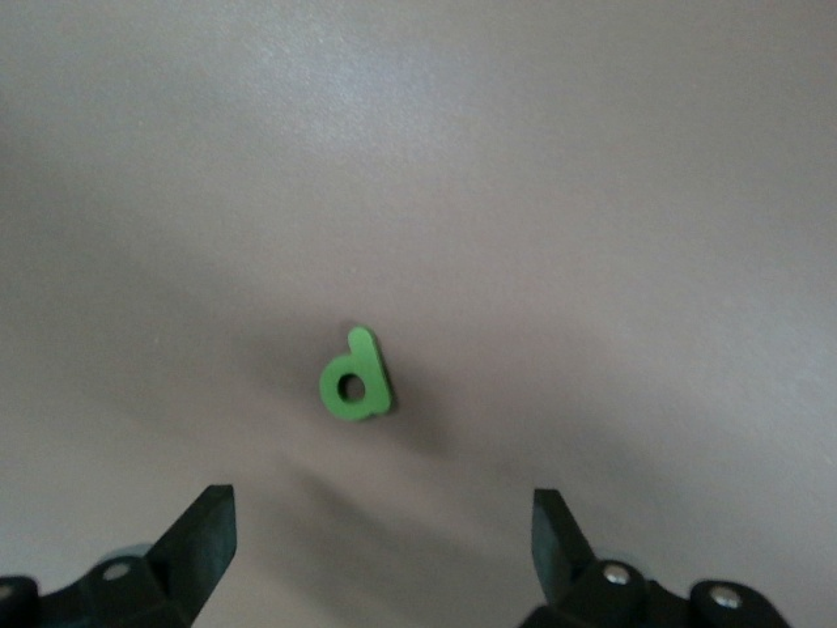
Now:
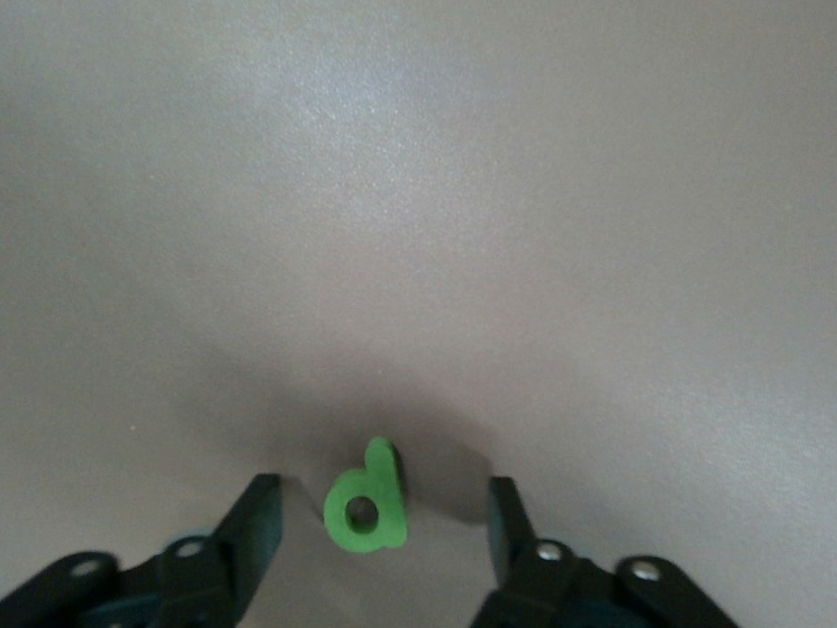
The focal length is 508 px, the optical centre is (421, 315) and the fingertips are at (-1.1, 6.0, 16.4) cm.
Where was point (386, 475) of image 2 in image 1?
[368, 354]
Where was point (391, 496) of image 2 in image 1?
[374, 371]
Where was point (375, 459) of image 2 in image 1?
[358, 343]
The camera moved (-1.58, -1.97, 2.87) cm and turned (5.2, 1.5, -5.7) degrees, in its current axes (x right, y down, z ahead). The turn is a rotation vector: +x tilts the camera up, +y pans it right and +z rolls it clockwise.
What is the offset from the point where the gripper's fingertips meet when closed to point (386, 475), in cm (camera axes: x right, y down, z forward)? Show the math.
In image 1: (368, 354)
Lens distortion: small
Corrected for the turn = (368, 354) rotated by (-5.2, -1.5, 5.7) degrees = (348, 395)
Disparity in y = 395 − 475 = -80 px
Pixels from centre = 395 − 315 = 80 px
Depth = (focal length × move down − pixels from centre × move ahead) / disparity = (508 × (-1.97) − 80 × 2.87) / (-80) = (-1000.76 − 229.6) / (-80) = -1230.36 / (-80) = 15.4 cm
Right of the camera = (x − centre x) × depth / focal length = (386 − 421) × 15.4 / 508 = -1.1 cm
Down from the camera = (y − centre y) × depth / focal length = (475 − 315) × 15.4 / 508 = 4.9 cm
From the fingertips = (right, down, depth) − fingertips = (-1.1, 4.9, 15.4) − (-1.1, 6.0, 16.4) = (0.0, -1.1, -1.0) cm
If I closed now, would that point be between the fingertips? maybe
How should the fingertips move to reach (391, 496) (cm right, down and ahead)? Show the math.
In image 1: (374, 371)
Lens distortion: small
Corrected for the turn = (374, 371) rotated by (-5.2, -1.5, 5.7) degrees = (352, 413)
Disparity in y = 413 − 496 = -83 px
Pixels from centre = 413 − 315 = 98 px
Depth = (focal length × move down − pixels from centre × move ahead) / disparity = (508 × (-1.97) − 98 × 2.87) / (-83) = (-1000.76 − 281.26) / (-83) = -1282.02 / (-83) = 15.4 cm
Right of the camera = (x − centre x) × depth / focal length = (391 − 421) × 15.4 / 508 = -0.9 cm
Down from the camera = (y − centre y) × depth / focal length = (496 − 315) × 15.4 / 508 = 5.5 cm
From the fingertips = (right, down, depth) − fingertips = (-0.9, 5.5, 15.4) − (-1.1, 6.0, 16.4) = (0.2, -0.5, -1.0) cm
If I closed now, would that point be between the fingertips? yes
